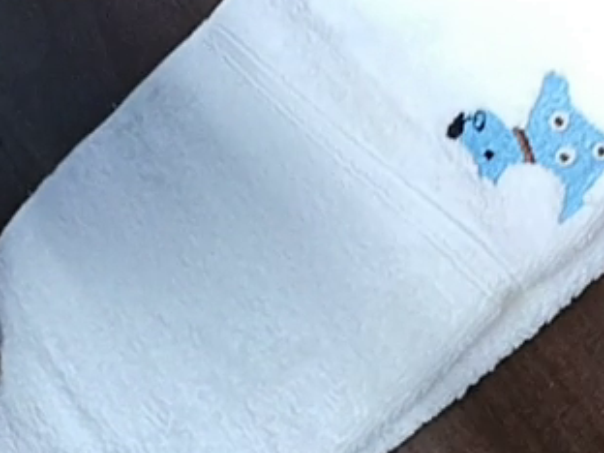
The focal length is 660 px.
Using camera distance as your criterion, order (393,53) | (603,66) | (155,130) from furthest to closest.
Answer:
(155,130) → (393,53) → (603,66)

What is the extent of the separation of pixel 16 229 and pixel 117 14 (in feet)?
0.293

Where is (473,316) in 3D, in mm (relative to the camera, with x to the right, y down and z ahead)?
(41, 21, 153)

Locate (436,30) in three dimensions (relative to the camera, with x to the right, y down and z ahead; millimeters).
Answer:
(38, -56, 178)

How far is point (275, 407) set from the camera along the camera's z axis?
0.165m

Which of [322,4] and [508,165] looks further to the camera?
[322,4]

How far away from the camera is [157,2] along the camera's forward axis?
230 mm

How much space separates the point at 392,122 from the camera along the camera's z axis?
0.577ft

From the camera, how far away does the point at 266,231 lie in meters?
0.180

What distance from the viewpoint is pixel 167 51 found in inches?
8.74

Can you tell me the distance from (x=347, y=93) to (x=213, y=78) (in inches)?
1.75

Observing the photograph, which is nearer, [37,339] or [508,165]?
[508,165]

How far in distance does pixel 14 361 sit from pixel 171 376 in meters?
0.061

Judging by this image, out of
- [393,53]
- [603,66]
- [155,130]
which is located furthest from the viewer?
[155,130]

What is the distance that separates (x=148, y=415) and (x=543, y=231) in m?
0.116

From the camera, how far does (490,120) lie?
0.545 ft

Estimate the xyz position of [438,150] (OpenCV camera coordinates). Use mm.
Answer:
(36, -20, 170)

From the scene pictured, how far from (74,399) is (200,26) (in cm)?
12.7

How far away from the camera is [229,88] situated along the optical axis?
0.647 ft

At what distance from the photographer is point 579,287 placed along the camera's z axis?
0.156 m

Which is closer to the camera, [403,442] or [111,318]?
[403,442]

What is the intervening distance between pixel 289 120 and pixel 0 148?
12.5 cm

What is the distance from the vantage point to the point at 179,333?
179mm
